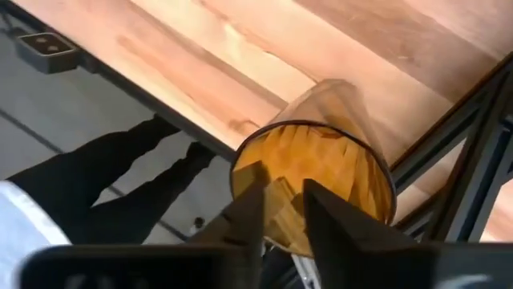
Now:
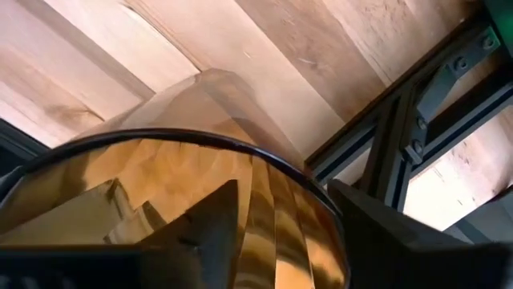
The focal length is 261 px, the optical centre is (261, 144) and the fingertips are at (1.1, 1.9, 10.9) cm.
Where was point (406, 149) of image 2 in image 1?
[507, 119]
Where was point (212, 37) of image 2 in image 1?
[322, 57]
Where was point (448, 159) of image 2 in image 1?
out of view
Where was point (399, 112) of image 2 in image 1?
[505, 87]
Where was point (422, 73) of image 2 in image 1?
out of view
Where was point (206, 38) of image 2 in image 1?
[317, 59]
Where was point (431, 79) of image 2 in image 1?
out of view
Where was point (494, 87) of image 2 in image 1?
out of view
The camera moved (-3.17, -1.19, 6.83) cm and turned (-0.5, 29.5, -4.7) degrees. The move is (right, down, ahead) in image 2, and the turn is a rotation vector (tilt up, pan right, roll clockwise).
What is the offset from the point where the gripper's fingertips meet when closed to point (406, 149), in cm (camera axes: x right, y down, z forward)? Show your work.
In image 1: (507, 119)
Lens distortion: small
Corrected for the turn = (507, 119) rotated by (0.5, -29.5, 4.7) degrees = (326, 134)
Disparity in x = 326 - 406 = -80 px
Pixels from centre = 326 - 261 = 65 px
Depth = (focal length × move right - pixels from centre × move ahead) / disparity = (261 × (-3.17) - 65 × 6.83) / (-80) = (-827.37 - 443.95) / (-80) = -1271.32 / (-80) = 15.9 cm
Right of the camera = (x - centre x) × depth / focal length = (406 - 261) × 15.9 / 261 = 8.8 cm
Down from the camera = (y - centre y) × depth / focal length = (149 - 144) × 15.9 / 261 = 0.3 cm
Offset = (right, down, depth) - fingertips = (8.8, 0.3, 15.9) - (1.1, 1.9, 10.9) = (7.7, -1.6, 5.0) cm
Would closing now pinch that exact spot? no
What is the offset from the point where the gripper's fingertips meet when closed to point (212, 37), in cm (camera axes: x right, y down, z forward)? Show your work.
In image 1: (322, 57)
Lens distortion: small
Corrected for the turn = (322, 57) rotated by (0.5, -29.5, 4.7) degrees = (192, 53)
Disparity in x = 192 - 212 = -20 px
Pixels from centre = 192 - 261 = -69 px
Depth = (focal length × move right - pixels from centre × move ahead) / disparity = (261 × (-3.17) - (-69) × 6.83) / (-20) = (-827.37 - (-471.27)) / (-20) = -356.1 / (-20) = 17.8 cm
Right of the camera = (x - centre x) × depth / focal length = (212 - 261) × 17.8 / 261 = -3.3 cm
Down from the camera = (y - centre y) × depth / focal length = (37 - 144) × 17.8 / 261 = -7.3 cm
Offset = (right, down, depth) - fingertips = (-3.3, -7.3, 17.8) - (1.1, 1.9, 10.9) = (-4.4, -9.2, 6.9) cm
Would closing now pinch that exact spot? no
